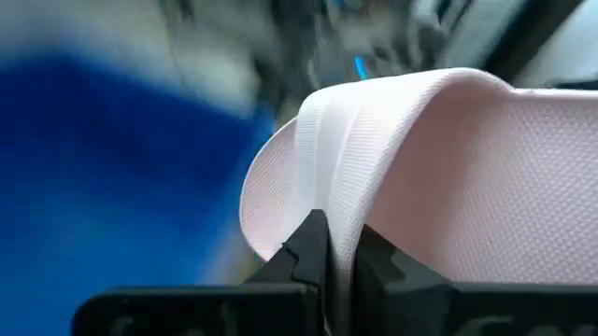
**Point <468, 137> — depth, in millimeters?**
About 121 mm.

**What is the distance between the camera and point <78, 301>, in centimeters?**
About 46.7 cm.

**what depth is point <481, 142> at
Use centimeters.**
That's 12.0 cm.

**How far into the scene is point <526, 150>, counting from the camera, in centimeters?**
It's about 11.3 cm away.

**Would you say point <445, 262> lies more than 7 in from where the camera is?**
no

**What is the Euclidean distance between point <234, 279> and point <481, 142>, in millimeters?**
roughly 538 mm

